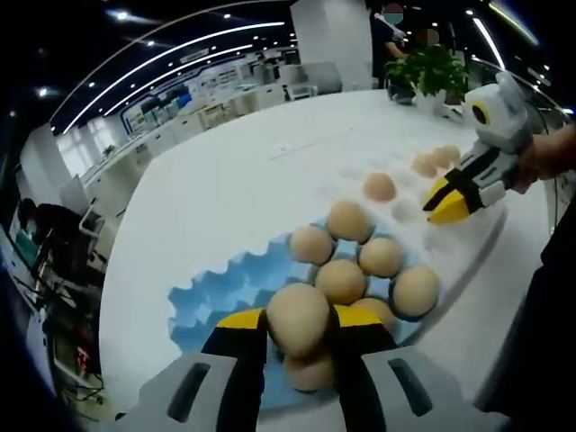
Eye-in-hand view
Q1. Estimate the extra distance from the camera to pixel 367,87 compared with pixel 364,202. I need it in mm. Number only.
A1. 1815

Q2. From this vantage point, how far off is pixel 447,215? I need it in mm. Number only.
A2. 152

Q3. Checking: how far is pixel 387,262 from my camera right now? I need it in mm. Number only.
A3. 141

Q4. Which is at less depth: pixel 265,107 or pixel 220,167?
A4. pixel 220,167

